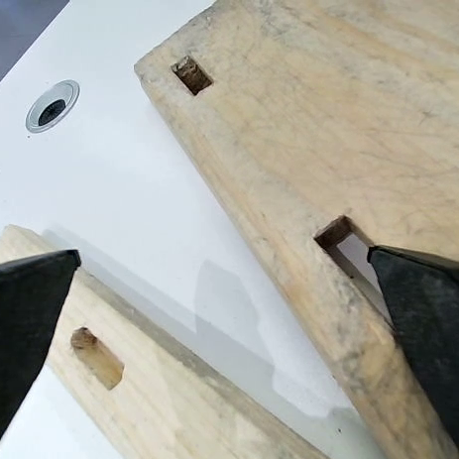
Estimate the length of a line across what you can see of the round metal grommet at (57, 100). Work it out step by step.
True span ~ 5.8 cm
Endpoints: (28, 130), (76, 82)
Span in pixels = sqrt((76 - 28)**2 + (130 - 82)**2) = 68 px
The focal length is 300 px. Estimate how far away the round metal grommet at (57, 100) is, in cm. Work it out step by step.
Depth = focal length * true span / span in pixels = 300 * 5.8 / 68 = 25.6 cm
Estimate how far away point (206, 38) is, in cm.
15.5
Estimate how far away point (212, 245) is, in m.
0.14
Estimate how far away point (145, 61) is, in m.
0.16
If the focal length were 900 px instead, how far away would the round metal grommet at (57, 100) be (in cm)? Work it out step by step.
Depth = focal length * true span / span in pixels = 900 * 5.8 / 68 = 76.8 cm
